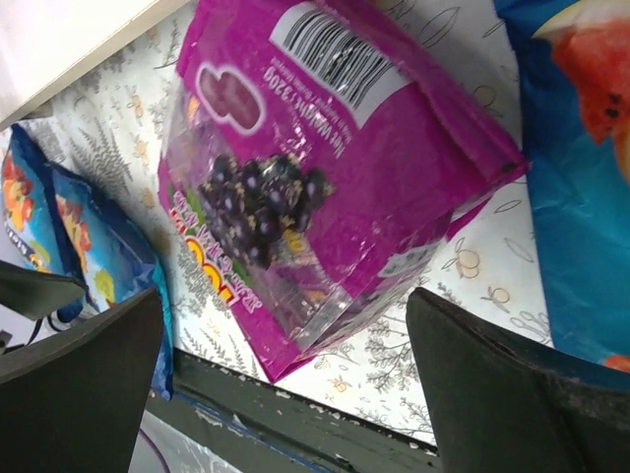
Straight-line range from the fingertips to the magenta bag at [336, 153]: 5.1 cm.
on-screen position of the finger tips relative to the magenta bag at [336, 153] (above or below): Below.
